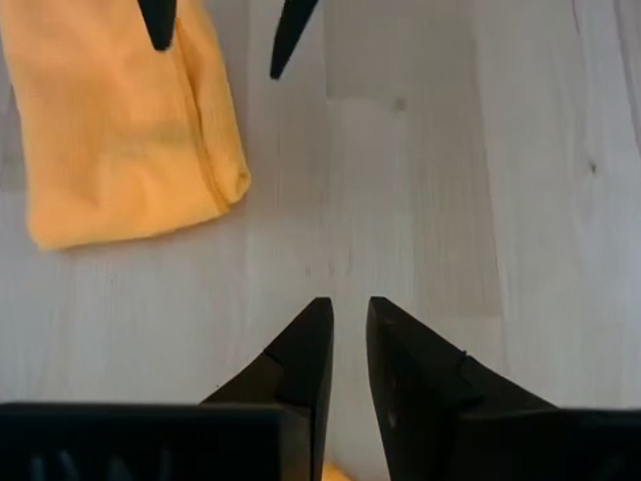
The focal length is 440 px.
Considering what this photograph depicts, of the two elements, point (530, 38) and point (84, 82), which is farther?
point (530, 38)

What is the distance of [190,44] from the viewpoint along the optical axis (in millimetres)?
246

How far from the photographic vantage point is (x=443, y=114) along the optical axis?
26.7 cm

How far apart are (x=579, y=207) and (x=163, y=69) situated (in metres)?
0.249

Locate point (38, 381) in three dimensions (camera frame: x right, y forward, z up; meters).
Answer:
(-0.146, 0.221, -0.073)

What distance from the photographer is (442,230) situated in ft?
0.824

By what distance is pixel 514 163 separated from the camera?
26.3 centimetres

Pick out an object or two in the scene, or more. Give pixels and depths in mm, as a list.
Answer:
- folded orange towel (122, 132): 230 mm

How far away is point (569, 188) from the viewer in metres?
0.262

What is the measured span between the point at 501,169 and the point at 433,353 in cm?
21.6

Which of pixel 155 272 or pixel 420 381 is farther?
pixel 155 272

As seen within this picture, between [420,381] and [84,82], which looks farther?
[84,82]

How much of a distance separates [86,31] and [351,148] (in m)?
0.160

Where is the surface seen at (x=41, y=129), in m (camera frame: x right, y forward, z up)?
(-0.147, 0.225, 0.058)

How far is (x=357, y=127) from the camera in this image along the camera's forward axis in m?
0.262

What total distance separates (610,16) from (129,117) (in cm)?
30.7

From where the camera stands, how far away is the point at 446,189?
0.842ft

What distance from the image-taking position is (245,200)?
248 mm
